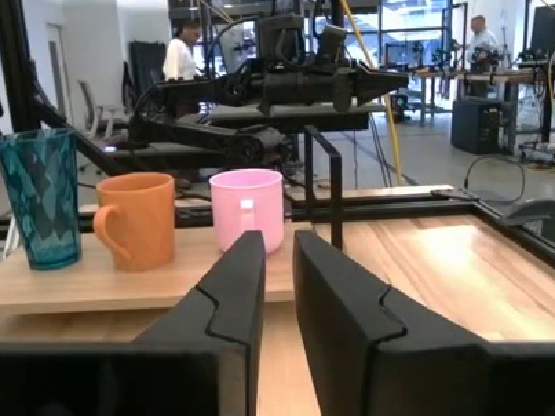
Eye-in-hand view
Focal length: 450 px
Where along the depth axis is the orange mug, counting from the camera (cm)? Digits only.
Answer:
48.4
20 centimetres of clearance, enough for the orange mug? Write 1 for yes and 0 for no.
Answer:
1
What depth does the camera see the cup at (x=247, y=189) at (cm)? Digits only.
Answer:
48.6
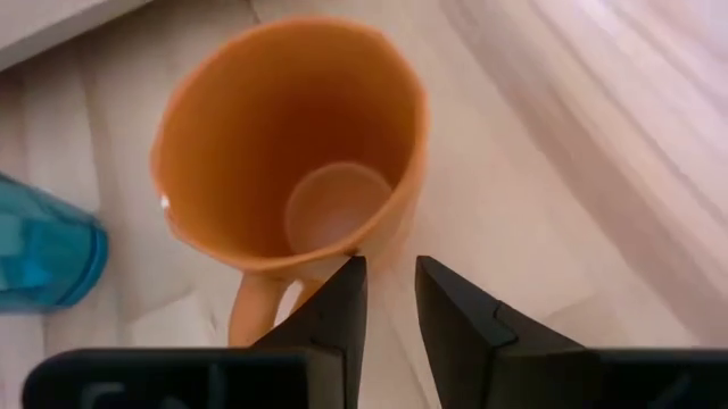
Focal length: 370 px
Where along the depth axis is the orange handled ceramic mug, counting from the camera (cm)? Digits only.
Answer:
17.4
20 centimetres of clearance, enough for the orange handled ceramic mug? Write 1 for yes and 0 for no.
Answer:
1
